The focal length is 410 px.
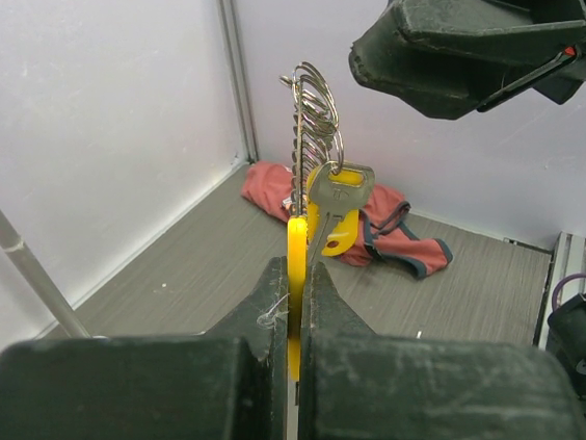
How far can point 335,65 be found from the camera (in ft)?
2.637

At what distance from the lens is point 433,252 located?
0.709 m

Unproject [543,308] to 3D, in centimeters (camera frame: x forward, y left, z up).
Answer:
(64.5, -40.6, -14.3)

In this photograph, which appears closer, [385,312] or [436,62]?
[436,62]

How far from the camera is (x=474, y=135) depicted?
2.421ft

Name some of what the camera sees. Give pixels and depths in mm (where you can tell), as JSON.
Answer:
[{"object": "yellow tag", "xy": [297, 244], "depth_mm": 120}, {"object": "keyring", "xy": [312, 106]}]

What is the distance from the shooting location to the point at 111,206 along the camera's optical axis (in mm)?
766

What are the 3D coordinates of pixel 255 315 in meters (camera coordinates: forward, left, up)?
(0.092, 0.009, -0.022)

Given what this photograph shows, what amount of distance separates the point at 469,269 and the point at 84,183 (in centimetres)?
69.2

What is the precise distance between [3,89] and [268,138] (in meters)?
0.571

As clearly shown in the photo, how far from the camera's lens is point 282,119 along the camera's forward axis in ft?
3.151

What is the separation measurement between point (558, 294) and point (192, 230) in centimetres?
68.9

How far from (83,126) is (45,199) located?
133mm

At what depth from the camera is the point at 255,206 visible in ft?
2.962

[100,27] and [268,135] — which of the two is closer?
[100,27]

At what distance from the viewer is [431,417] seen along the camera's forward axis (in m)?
0.031

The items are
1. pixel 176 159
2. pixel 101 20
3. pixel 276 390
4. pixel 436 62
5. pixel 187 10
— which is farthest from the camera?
pixel 176 159

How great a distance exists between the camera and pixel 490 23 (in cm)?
14.2
